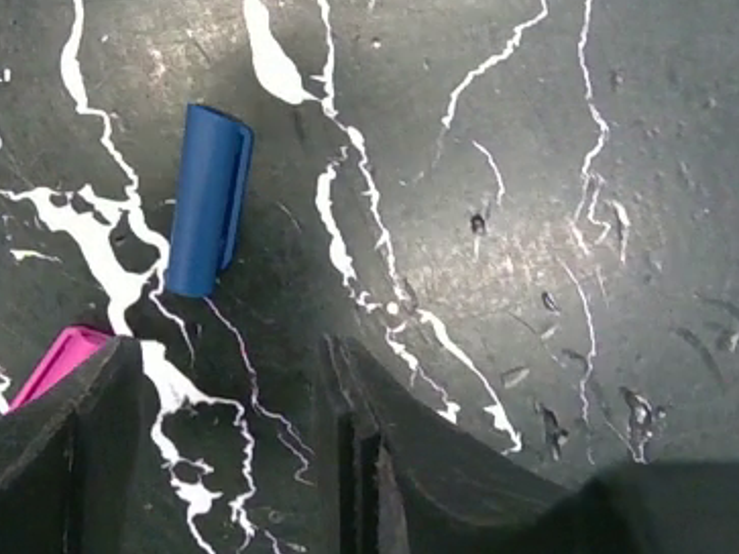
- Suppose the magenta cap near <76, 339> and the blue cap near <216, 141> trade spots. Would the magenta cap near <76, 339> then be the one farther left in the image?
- No
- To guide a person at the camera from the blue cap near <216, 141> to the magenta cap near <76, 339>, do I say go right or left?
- Left
